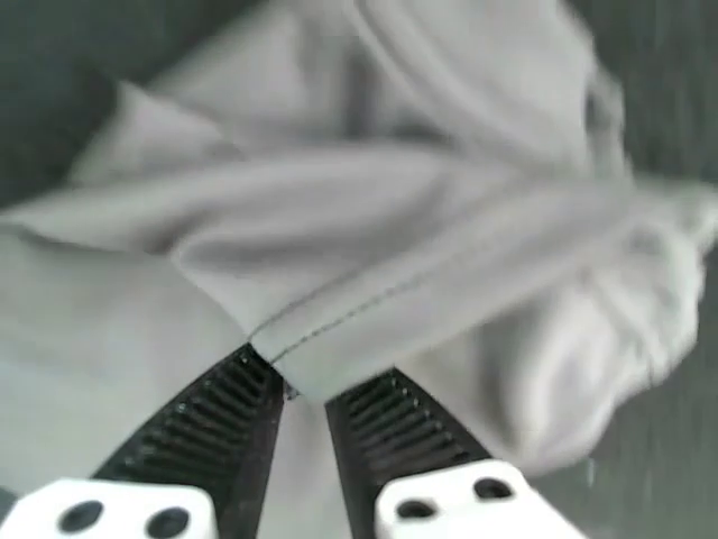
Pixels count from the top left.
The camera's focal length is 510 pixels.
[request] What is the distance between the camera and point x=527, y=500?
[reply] approximately 8.7 centimeters
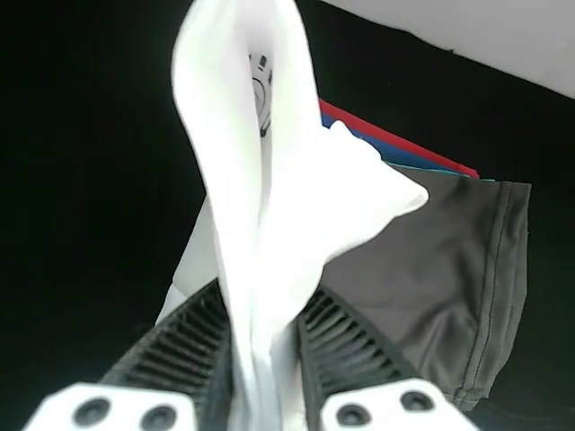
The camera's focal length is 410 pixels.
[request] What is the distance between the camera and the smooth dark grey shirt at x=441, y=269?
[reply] approximately 33.2 centimeters
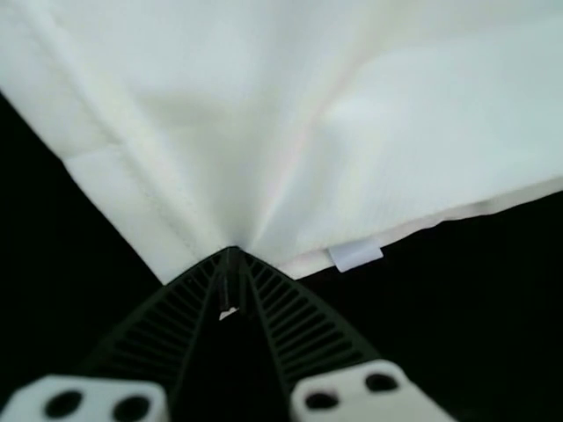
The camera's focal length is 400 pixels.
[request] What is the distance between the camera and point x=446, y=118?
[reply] approximately 15.4 centimeters
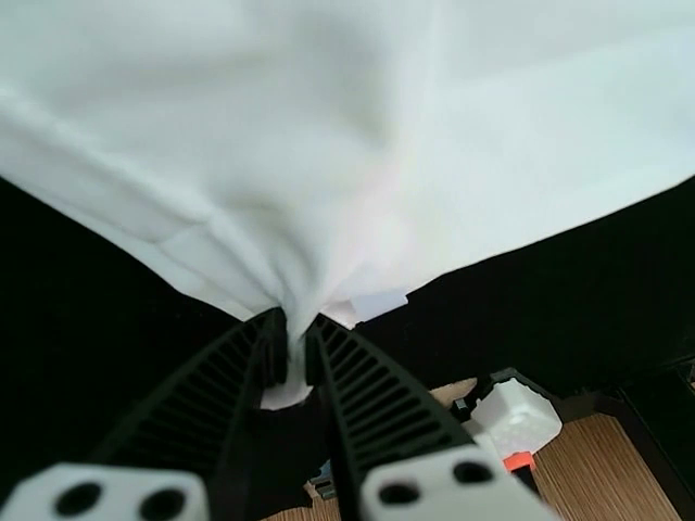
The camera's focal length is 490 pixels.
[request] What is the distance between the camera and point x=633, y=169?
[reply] approximately 17.6 centimeters
